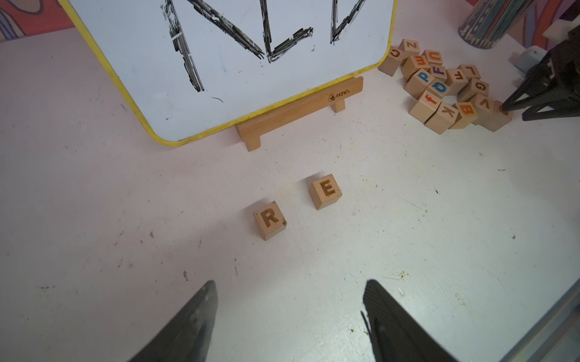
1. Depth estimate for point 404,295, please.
around 24 cm
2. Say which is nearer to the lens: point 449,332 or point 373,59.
point 449,332
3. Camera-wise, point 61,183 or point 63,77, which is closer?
point 61,183
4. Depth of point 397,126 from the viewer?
around 34 cm
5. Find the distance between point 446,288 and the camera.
around 25 cm
